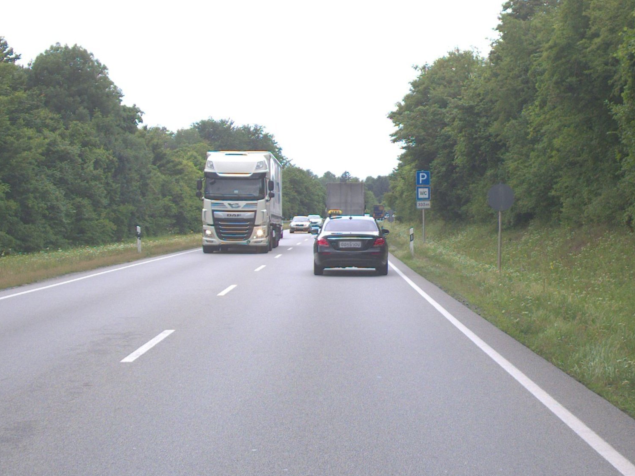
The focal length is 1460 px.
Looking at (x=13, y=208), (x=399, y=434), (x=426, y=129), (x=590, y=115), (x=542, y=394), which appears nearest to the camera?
(x=399, y=434)

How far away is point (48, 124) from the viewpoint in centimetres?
7988

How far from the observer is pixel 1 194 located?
6742 cm

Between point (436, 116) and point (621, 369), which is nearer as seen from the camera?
point (621, 369)

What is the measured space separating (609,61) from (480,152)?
26.6 metres

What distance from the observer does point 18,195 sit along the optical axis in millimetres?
67818

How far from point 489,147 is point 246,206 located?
11711mm

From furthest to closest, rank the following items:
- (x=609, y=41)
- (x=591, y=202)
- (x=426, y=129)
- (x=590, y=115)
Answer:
(x=426, y=129), (x=591, y=202), (x=590, y=115), (x=609, y=41)

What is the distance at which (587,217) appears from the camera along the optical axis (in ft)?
145

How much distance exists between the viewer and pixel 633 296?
80.6 ft

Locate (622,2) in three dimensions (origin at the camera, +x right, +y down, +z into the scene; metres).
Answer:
(7.39, -5.66, 35.11)

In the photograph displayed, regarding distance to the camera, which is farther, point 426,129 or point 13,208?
point 426,129

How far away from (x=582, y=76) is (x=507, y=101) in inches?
915

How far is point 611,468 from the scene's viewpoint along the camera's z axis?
8.68 metres

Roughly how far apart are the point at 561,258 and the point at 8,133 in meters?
38.4

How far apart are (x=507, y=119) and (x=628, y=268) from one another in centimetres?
3016

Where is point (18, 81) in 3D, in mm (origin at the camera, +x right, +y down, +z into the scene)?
(-14803, -7714, 72516)

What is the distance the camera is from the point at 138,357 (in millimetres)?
15202

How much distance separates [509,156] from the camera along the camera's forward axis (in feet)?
199

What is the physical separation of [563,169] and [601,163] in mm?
6612

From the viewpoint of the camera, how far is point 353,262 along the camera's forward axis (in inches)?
1342

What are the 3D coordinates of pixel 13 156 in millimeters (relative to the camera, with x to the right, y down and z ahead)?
(-15215, -4053, 73428)

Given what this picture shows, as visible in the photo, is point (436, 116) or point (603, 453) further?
point (436, 116)
